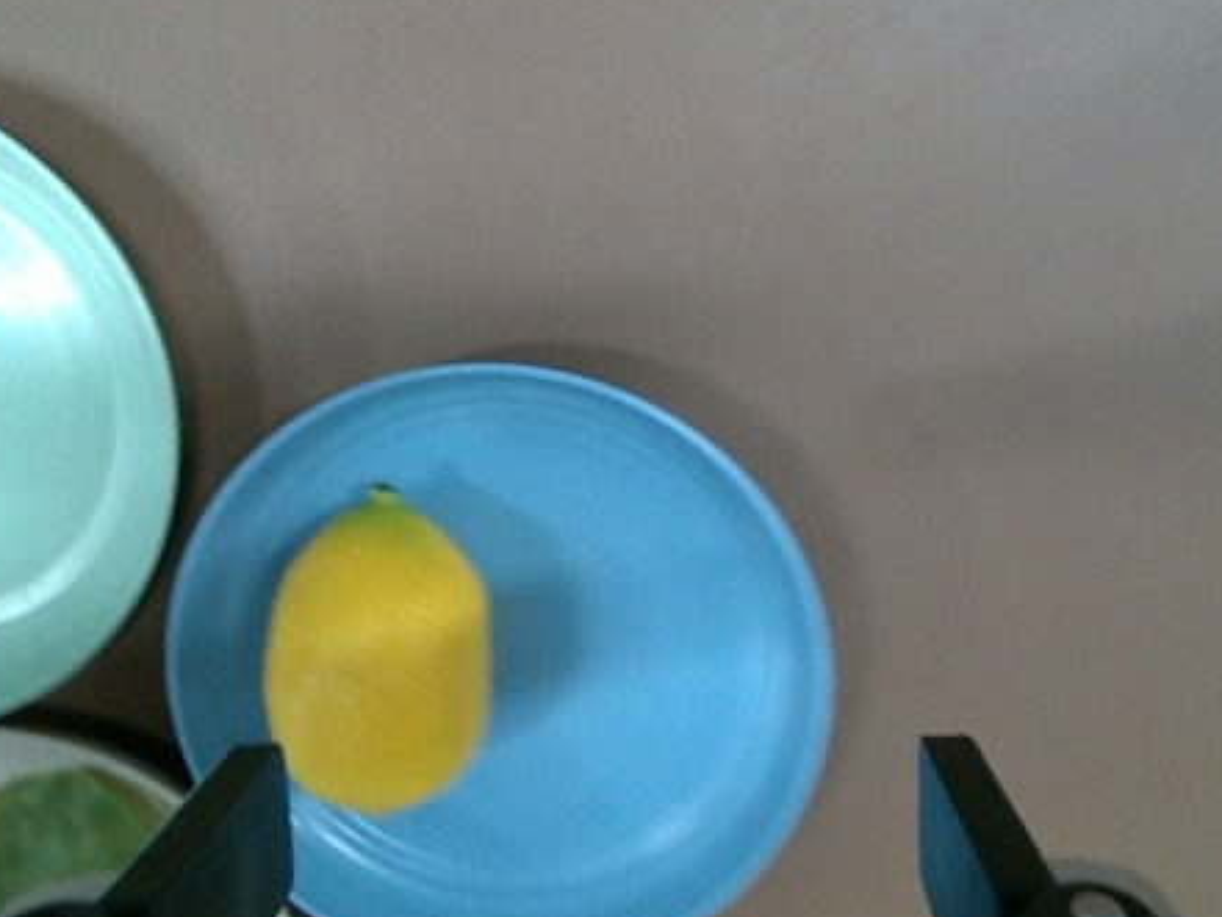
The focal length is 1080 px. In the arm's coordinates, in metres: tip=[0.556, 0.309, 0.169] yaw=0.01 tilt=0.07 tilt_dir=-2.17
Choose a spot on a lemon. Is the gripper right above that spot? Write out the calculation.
Lemon: at (378, 649)
Spot straight below the gripper: (657, 476)
Error right in the picture: about -0.072 m
Error up in the picture: about -0.035 m
Picture right, in the arm's axes = (cos(yaw), sin(yaw)) = (cos(0.01), sin(0.01)) = (1.000, 0.010)
Picture up, in the arm's axes = (-sin(yaw), cos(yaw)) = (-0.010, 1.000)
Move = error right * picture right + error up * picture up = -0.072 * (1.000, 0.010) + (-0.035) * (-0.010, 1.000) = (-0.072, -0.036) m
Goal = tip + move = (0.556, 0.309) + (-0.072, -0.036) = (0.484, 0.273) m
Length of the move = sqrt((-0.072)^2 + (-0.036)^2) = 0.080 m
Lined up (within 0.02 m)? 0.080 >= 0.02, so no
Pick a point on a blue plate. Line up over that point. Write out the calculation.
Blue plate: at (644, 777)
Spot straight below the gripper: (657, 476)
Error right in the picture: about -0.006 m
Error up in the picture: about -0.102 m
Picture right, in the arm's axes = (cos(yaw), sin(yaw)) = (cos(0.01), sin(0.01)) = (1.000, 0.010)
Picture up, in the arm's axes = (-sin(yaw), cos(yaw)) = (-0.010, 1.000)
Move = error right * picture right + error up * picture up = -0.006 * (1.000, 0.010) + (-0.102) * (-0.010, 1.000) = (-0.005, -0.102) m
Goal = tip + move = (0.556, 0.309) + (-0.005, -0.102) = (0.551, 0.207) m
Length of the move = sqrt((-0.005)^2 + (-0.102)^2) = 0.102 m
Lined up before the move (within 0.02 m)? 0.102 >= 0.02, so no
